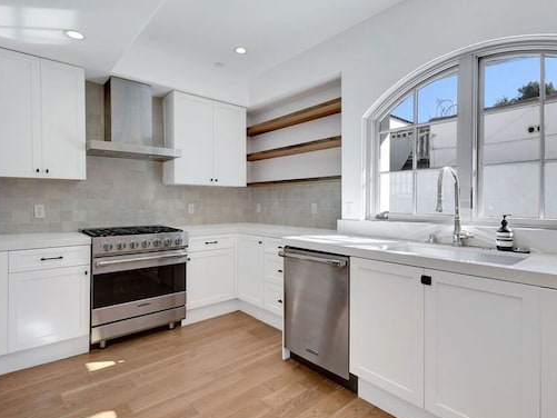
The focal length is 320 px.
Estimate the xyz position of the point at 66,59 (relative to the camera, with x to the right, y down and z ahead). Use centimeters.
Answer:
(-176, -124, 271)

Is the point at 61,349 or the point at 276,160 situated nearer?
the point at 61,349

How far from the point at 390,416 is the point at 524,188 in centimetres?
161

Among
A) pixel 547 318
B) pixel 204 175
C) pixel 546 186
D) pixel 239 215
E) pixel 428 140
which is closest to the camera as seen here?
pixel 547 318

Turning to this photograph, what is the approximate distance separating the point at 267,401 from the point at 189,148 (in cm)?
256

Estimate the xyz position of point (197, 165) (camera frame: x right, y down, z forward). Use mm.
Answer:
(-899, -493, 3614)

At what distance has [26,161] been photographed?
264 cm

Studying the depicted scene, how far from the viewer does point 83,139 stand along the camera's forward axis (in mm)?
2905

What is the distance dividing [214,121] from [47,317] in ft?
7.89

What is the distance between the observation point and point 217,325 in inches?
129

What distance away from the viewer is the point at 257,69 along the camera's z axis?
143 inches

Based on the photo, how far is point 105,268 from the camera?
274 cm

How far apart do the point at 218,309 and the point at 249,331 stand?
1.89 ft

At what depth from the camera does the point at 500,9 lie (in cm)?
190

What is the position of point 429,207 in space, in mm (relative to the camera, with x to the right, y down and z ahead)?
(1187, -15, 2473)

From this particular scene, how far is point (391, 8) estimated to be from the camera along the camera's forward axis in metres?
2.44

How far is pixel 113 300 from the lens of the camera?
282 cm

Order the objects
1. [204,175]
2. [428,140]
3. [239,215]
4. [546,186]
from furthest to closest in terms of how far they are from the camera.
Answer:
[239,215] → [204,175] → [428,140] → [546,186]

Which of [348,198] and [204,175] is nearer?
[348,198]

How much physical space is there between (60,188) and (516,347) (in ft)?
11.8

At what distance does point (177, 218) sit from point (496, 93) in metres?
3.30

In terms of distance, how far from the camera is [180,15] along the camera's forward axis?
8.46 ft

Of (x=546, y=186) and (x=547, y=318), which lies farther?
(x=546, y=186)
